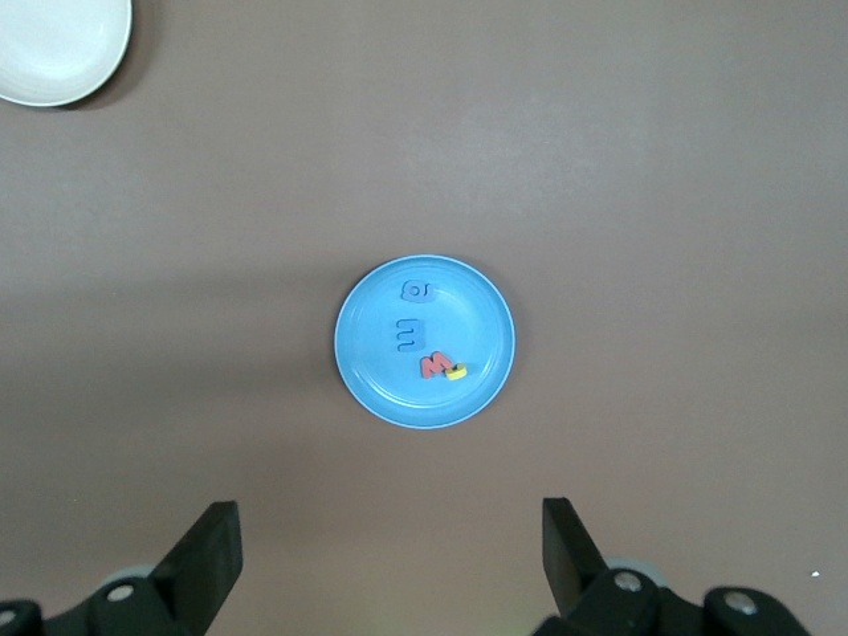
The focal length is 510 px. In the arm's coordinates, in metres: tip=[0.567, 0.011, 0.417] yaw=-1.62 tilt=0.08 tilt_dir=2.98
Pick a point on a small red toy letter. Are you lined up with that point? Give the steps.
Small red toy letter: at (437, 363)
Where the gripper would land: (416, 299)
Error right in the image ≈ 0.023 m
Error up in the image ≈ -0.075 m
Image right, in the arm's axes = (cos(yaw), sin(yaw)) = (cos(-1.62), sin(-1.62)) = (-0.049, -0.999)
Image up, in the arm's axes = (-sin(yaw), cos(yaw)) = (0.999, -0.049)
Move = error right × image right + error up × image up = 0.023 × (-0.049, -0.999) + (-0.075) × (0.999, -0.049) = (-0.076, -0.019) m
New position = tip + move = (0.567, 0.011) + (-0.076, -0.019) = (0.491, -0.008) m
Distance to move = √((-0.076)² + (-0.019)²) = 0.078 m
Lined up (within 0.02 m)? 0.078 ≥ 0.02, so no
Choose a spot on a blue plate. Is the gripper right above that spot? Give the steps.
Blue plate: at (425, 330)
Where the gripper would land: (416, 299)
Error right in the image ≈ 0.010 m
Error up in the image ≈ -0.037 m
Image right, in the arm's axes = (cos(yaw), sin(yaw)) = (cos(-1.62), sin(-1.62)) = (-0.049, -0.999)
Image up, in the arm's axes = (-sin(yaw), cos(yaw)) = (0.999, -0.049)
Move = error right × image right + error up × image up = 0.010 × (-0.049, -0.999) + (-0.037) × (0.999, -0.049) = (-0.037, -0.008) m
New position = tip + move = (0.567, 0.011) + (-0.037, -0.008) = (0.530, 0.003) m
Distance to move = √((-0.037)² + (-0.008)²) = 0.038 m
Lined up (within 0.02 m)? 0.038 ≥ 0.02, so no
